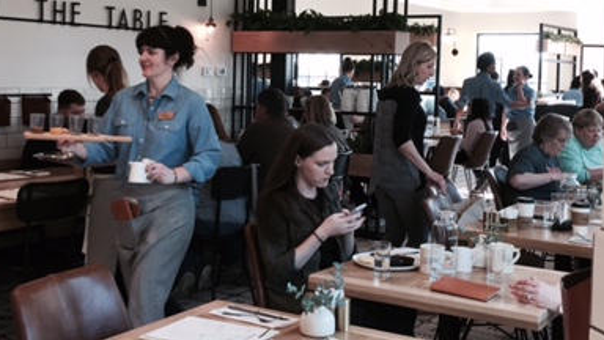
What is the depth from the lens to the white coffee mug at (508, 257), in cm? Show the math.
Opposite edges: (507, 243), (507, 274)
Physical span parallel to the image plane ≈ 12.1 cm
Span in pixels = 274 - 243 = 31 px
Focal length ≈ 840 px
Distance from the camera = focal length · physical span / span in pixels = 840 · 12.1 / 31 = 327.9 cm
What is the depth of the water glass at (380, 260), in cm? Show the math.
Opposite edges: (382, 242), (380, 277)
Physical span parallel to the image plane ≈ 13.4 cm
Span in pixels = √((382 - 380)² + (277 - 242)²) = 35 px
Distance from the camera = focal length · physical span / span in pixels = 840 · 13.4 / 35 = 321.6 cm
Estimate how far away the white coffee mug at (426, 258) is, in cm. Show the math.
Opposite edges: (426, 242), (423, 274)
Physical span parallel to the image plane ≈ 12.6 cm
Span in pixels = √((426 - 423)² + (274 - 242)²) = 32 px
Distance from the camera = focal length · physical span / span in pixels = 840 · 12.6 / 32 = 330.8 cm
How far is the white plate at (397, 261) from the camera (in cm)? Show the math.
Opposite edges: (351, 260), (419, 260)
Physical span parallel to the image plane ≈ 27.9 cm
Span in pixels = 419 - 351 = 68 px
Distance from the camera = focal length · physical span / span in pixels = 840 · 27.9 / 68 = 344.6 cm
